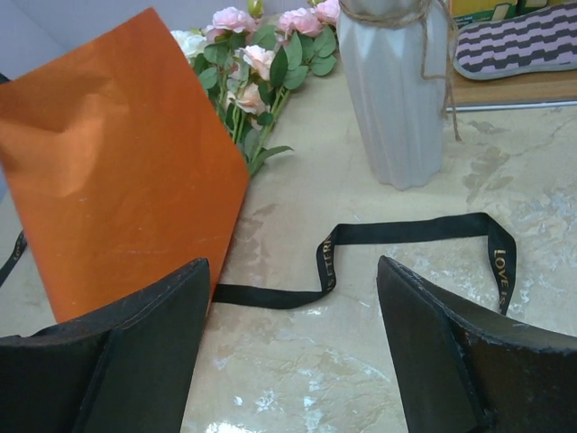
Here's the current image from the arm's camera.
**To centre the vase, which direction would be counterproductive to pan, right or left?**
left

**Going to the vase and then back again, does the gripper move rightward first, in the camera's view?**
yes

